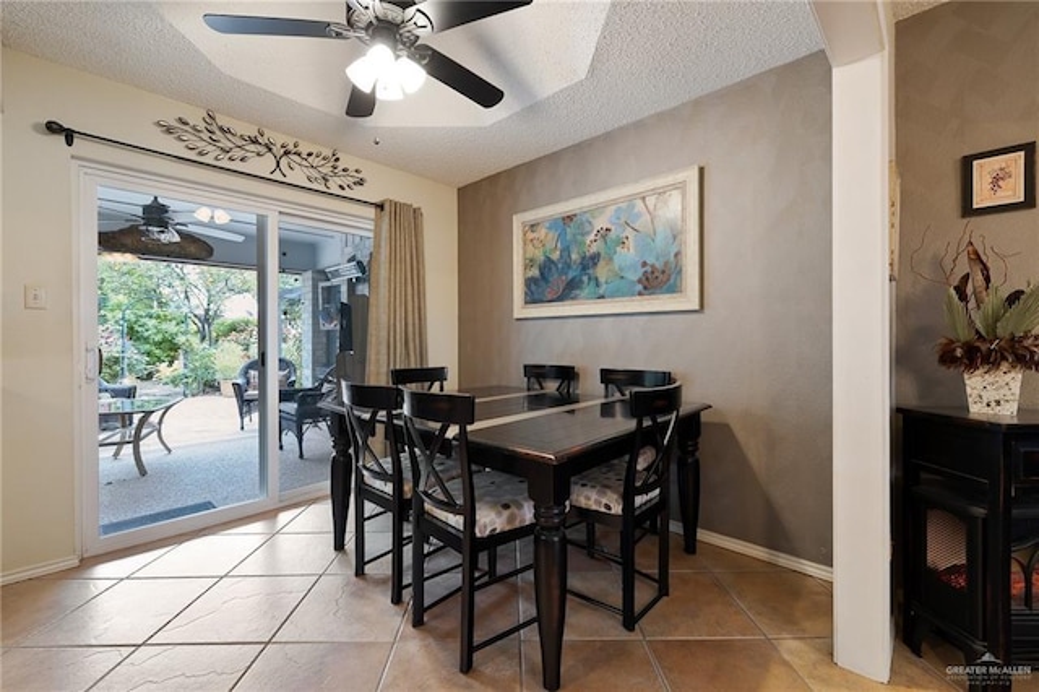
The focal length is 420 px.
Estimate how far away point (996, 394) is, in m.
1.420
